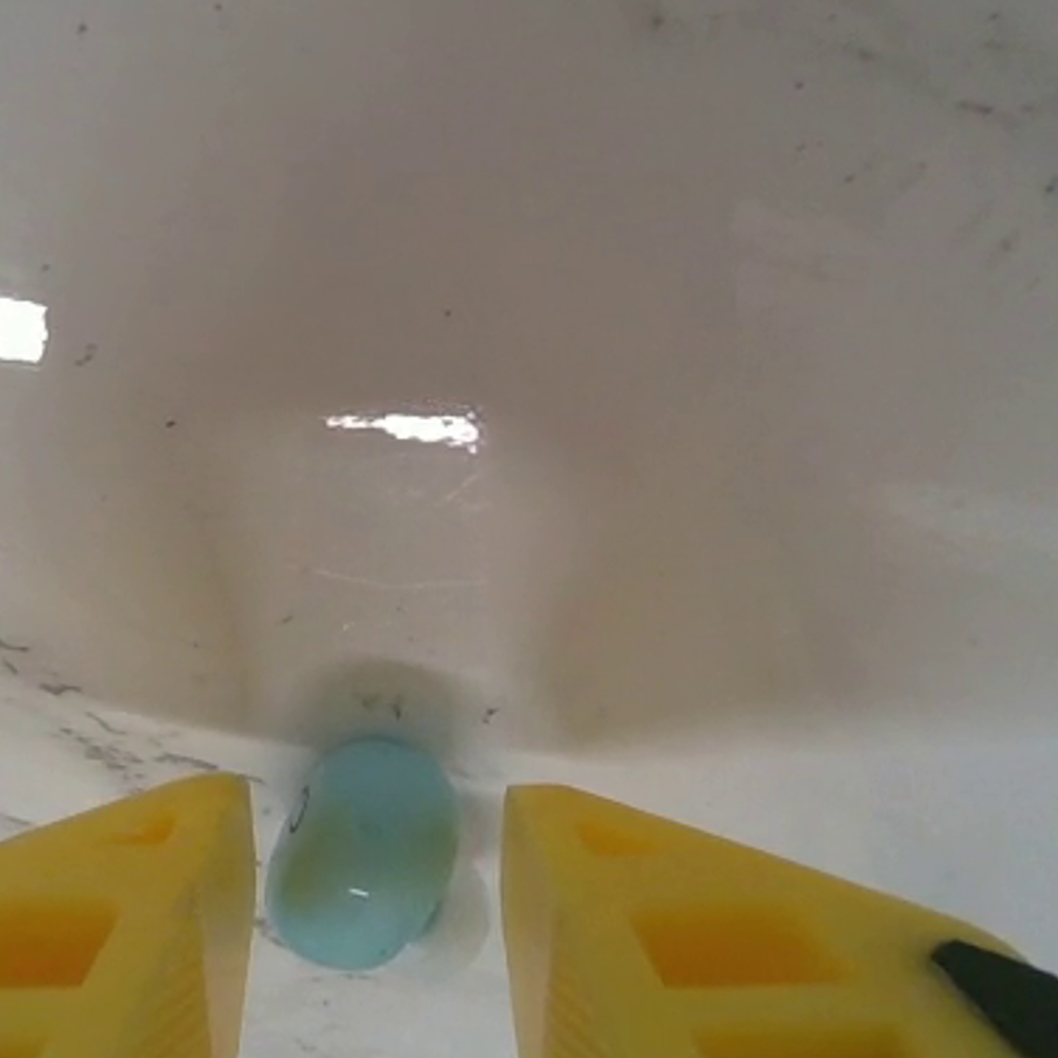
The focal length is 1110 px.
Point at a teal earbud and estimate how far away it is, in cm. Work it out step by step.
Location: (364, 845)
Edges: (328, 965), (404, 738)
Size in pixels = sqrt((404 - 328)**2 + (965 - 738)**2) = 239 px
Real size ~ 2.1 cm
Depth = focal length * real size / size in pixels = 1110 * 2.1 / 239 = 9.8 cm
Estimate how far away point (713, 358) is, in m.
0.078
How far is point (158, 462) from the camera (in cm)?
8.4
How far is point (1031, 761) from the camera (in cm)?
9.9
